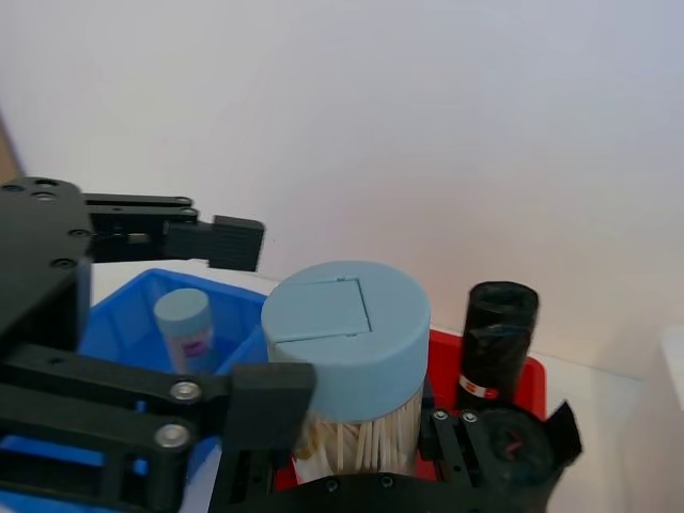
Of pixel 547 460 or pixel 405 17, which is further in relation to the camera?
pixel 405 17

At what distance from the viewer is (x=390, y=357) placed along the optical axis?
0.317 ft

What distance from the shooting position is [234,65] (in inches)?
17.37

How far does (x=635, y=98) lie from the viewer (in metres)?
0.314

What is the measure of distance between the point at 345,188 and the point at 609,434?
0.346m

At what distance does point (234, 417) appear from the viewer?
8.5 cm

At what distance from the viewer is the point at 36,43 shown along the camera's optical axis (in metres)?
0.538

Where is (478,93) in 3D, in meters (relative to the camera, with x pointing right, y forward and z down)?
(0.118, 0.359, -0.140)

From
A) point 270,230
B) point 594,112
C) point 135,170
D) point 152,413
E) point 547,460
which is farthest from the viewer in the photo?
point 135,170

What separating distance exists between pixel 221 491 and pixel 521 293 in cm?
22.6

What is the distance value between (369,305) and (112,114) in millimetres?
575

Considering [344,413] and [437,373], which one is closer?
[344,413]

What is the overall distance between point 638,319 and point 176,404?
1.484ft

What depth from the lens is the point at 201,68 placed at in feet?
1.510

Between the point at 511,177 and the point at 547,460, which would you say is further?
the point at 511,177

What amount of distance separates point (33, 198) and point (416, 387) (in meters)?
0.118

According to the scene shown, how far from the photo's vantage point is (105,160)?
1.990 ft

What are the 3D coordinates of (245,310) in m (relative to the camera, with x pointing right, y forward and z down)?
(-0.099, 0.442, 0.056)

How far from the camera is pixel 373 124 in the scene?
412mm

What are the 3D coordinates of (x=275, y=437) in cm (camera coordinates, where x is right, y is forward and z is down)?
(-1.4, 9.3, 4.0)

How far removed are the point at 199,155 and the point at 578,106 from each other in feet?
1.361

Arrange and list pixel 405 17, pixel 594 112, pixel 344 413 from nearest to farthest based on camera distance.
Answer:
pixel 344 413 → pixel 594 112 → pixel 405 17

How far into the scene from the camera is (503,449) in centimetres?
18.5
